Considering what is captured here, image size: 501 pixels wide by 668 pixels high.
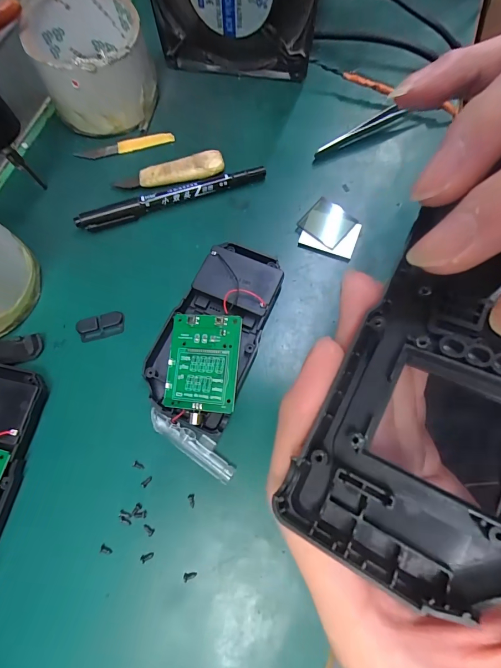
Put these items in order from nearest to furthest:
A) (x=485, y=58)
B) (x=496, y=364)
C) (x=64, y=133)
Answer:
(x=496, y=364) < (x=485, y=58) < (x=64, y=133)

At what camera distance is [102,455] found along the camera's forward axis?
0.676 feet

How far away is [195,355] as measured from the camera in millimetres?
207

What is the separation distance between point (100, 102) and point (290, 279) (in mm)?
185

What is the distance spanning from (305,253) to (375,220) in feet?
0.185

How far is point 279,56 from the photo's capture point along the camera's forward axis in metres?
0.276

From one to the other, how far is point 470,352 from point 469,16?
0.405 meters

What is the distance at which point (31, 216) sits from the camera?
25.4 cm

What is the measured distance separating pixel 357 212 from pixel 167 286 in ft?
0.474

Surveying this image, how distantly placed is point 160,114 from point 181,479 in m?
0.278

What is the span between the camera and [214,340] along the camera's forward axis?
0.674 ft

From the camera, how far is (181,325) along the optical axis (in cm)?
21.3

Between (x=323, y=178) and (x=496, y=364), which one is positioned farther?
(x=323, y=178)

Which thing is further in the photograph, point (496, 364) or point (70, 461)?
point (70, 461)

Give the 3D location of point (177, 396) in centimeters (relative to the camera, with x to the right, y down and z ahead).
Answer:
(-4.3, 3.7, 20.5)

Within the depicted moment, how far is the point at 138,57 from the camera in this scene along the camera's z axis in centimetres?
24.4

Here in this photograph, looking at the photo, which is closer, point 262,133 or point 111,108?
point 111,108

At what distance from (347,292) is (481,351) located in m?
0.038

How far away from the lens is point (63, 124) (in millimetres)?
279

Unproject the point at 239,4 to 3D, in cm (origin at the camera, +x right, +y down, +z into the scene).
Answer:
(-0.8, -23.1, 24.6)

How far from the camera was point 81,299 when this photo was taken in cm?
23.6

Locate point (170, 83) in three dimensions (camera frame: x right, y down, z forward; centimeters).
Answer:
(-6.7, -21.2, 29.7)

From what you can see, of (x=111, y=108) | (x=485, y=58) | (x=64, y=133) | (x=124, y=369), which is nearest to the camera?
(x=485, y=58)
